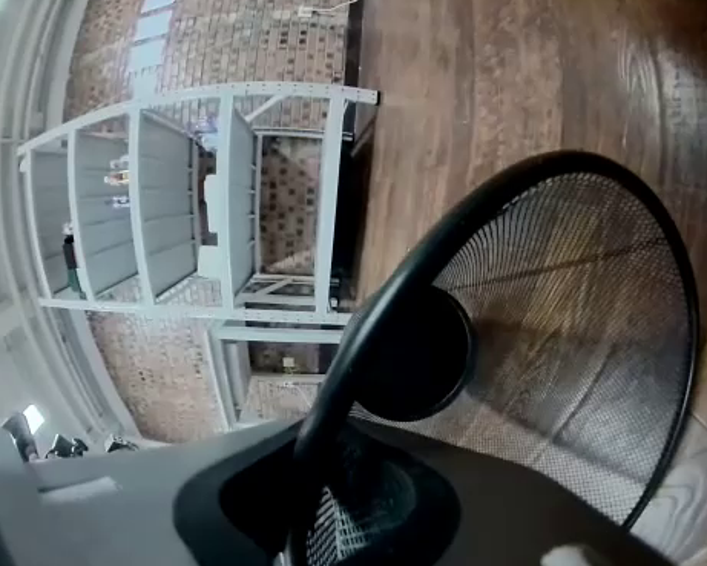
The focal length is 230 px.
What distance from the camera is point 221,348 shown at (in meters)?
1.04

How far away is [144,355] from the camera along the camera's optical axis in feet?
4.85

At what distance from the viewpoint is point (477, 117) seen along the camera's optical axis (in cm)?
28.1

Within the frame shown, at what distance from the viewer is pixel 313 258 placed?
1473 mm

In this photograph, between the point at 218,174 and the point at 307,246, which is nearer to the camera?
the point at 218,174

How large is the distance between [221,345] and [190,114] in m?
1.39

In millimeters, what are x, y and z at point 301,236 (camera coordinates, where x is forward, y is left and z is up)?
(1419, 322, 292)

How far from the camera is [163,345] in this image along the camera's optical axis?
149.1 centimetres

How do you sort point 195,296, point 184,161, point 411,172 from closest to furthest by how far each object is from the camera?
point 411,172 → point 184,161 → point 195,296

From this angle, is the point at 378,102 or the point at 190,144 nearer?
the point at 378,102

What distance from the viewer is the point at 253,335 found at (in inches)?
40.86

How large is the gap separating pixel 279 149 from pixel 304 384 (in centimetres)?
169.4

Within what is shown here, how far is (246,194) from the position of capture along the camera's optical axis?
43.27 inches

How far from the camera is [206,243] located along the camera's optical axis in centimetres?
131.9

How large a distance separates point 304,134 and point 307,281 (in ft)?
2.91

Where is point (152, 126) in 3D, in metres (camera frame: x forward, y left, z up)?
(0.703, 0.845, 0.712)

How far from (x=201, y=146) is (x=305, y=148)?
24.87 inches

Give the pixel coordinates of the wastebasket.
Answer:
(563,333)
